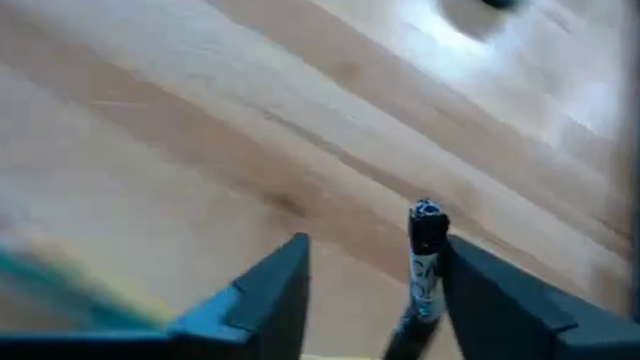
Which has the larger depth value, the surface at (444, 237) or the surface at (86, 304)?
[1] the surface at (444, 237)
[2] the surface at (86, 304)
[2]
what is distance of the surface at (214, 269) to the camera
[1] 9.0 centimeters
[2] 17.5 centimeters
[2]
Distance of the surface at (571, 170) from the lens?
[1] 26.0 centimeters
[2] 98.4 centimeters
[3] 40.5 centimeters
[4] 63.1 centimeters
[1]
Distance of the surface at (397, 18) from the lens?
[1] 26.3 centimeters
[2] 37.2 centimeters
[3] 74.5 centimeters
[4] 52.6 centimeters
[1]
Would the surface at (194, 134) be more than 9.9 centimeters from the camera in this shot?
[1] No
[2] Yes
[2]
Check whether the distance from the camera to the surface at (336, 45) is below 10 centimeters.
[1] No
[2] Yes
[1]
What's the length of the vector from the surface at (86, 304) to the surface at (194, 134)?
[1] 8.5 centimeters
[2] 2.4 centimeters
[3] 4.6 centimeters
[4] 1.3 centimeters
[1]
